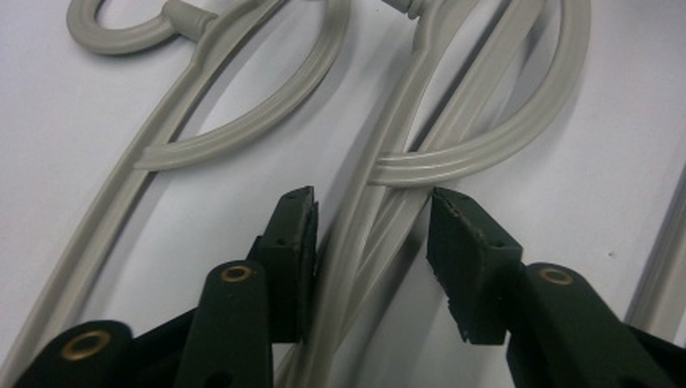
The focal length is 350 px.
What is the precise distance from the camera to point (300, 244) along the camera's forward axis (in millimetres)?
74

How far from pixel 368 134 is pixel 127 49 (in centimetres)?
11.2

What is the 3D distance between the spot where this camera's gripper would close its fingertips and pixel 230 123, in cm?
6.2

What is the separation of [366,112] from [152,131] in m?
0.08

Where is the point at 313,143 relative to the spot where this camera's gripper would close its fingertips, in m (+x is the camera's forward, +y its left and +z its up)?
(0.014, 0.021, 0.025)

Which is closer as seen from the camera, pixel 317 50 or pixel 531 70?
pixel 531 70

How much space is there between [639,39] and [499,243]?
0.369 feet

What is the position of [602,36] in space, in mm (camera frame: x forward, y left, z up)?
(126, -95, 57)

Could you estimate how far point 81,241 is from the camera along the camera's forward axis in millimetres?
119

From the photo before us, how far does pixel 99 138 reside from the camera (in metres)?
0.14

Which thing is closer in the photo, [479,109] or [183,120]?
[479,109]

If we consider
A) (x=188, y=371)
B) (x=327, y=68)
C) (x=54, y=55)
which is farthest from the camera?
(x=54, y=55)

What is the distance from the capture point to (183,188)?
0.418ft

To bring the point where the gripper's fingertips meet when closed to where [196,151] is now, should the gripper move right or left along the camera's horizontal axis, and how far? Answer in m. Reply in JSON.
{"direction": "left", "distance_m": 0.062}

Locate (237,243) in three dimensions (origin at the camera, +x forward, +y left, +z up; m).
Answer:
(0.117, 0.035, -0.017)

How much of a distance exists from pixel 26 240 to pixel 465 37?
0.572 feet

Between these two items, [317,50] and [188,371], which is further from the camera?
[317,50]

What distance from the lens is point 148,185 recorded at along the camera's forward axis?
129 mm

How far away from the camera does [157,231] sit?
0.12m

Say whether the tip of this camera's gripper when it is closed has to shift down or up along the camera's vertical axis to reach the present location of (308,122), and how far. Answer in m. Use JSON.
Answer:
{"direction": "up", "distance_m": 0.033}

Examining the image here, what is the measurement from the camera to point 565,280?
64 millimetres

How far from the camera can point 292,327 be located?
0.246ft

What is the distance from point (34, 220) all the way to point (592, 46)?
21.7cm

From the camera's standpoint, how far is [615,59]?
12.2 cm

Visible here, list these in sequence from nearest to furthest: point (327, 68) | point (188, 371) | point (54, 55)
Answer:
point (188, 371)
point (327, 68)
point (54, 55)

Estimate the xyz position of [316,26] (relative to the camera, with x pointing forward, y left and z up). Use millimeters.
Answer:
(144, 10, 69)

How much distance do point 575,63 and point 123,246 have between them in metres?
0.16
